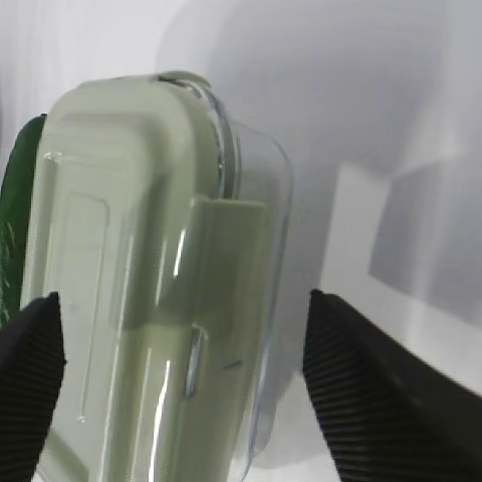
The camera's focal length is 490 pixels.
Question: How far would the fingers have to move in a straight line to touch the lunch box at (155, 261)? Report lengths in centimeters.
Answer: 2.0 centimeters

